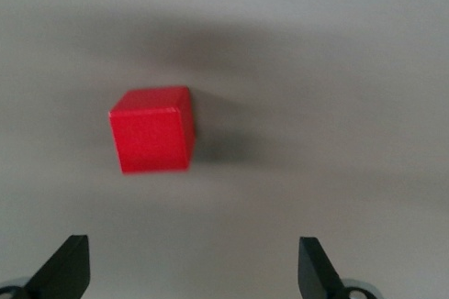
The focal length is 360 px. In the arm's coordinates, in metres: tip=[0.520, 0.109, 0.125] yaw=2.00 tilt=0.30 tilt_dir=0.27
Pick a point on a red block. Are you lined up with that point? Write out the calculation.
Red block: at (151, 130)
Where the gripper would land: (212, 125)
Error right in the image: about -0.037 m
Error up in the image: about 0.017 m
Image right, in the arm's axes = (cos(yaw), sin(yaw)) = (cos(2.00), sin(2.00)) = (-0.416, 0.909)
Image up, in the arm's axes = (-sin(yaw), cos(yaw)) = (-0.909, -0.416)
Move = error right * image right + error up * image up = -0.037 * (-0.416, 0.909) + 0.017 * (-0.909, -0.416) = (0.000, -0.041) m
Goal = tip + move = (0.520, 0.109) + (0.000, -0.041) = (0.520, 0.068) m
Length of the move = sqrt(0.000^2 + (-0.041)^2) = 0.041 m
Lined up (within 0.02 m)? 0.041 >= 0.02, so no
